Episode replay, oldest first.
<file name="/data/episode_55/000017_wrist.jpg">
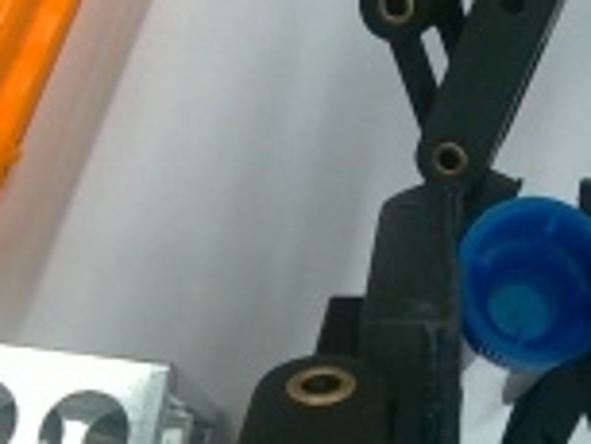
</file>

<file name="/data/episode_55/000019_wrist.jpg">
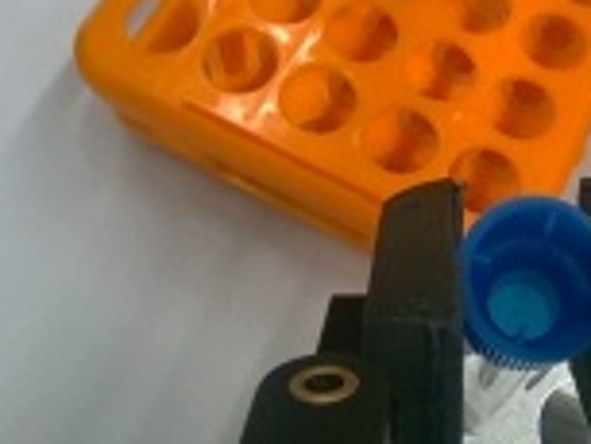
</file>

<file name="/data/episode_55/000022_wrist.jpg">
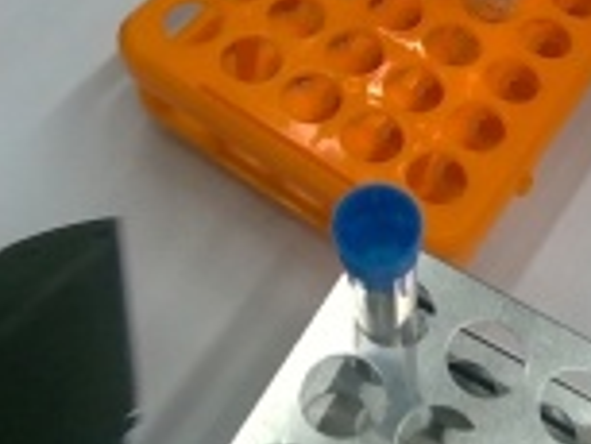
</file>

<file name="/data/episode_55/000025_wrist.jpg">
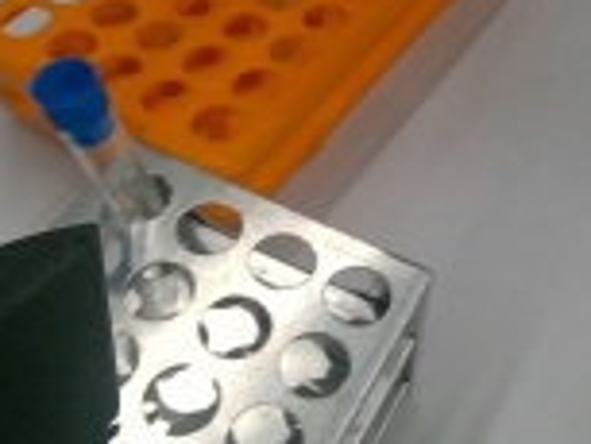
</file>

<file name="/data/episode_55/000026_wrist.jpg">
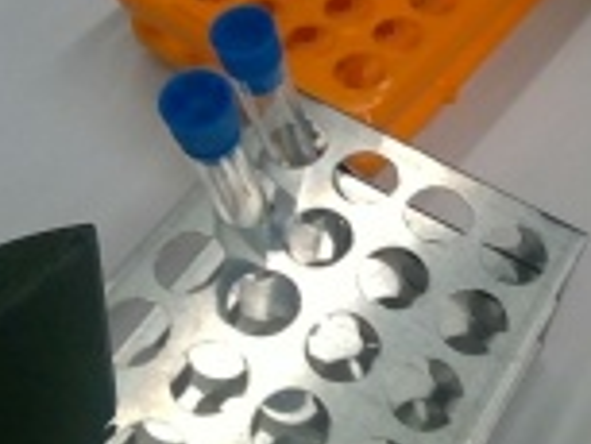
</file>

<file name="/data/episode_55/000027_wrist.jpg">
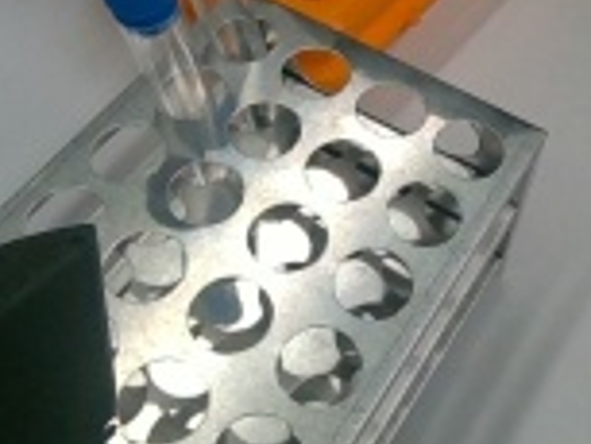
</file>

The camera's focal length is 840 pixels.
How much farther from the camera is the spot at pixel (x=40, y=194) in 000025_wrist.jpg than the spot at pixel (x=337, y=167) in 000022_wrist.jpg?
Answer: 107 mm
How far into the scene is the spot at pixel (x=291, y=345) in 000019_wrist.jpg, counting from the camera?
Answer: 236 mm
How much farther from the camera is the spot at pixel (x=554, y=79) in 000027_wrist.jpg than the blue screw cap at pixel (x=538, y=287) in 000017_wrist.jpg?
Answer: 227 mm
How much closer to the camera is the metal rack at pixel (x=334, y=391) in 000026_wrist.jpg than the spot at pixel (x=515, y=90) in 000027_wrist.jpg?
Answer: 112 mm
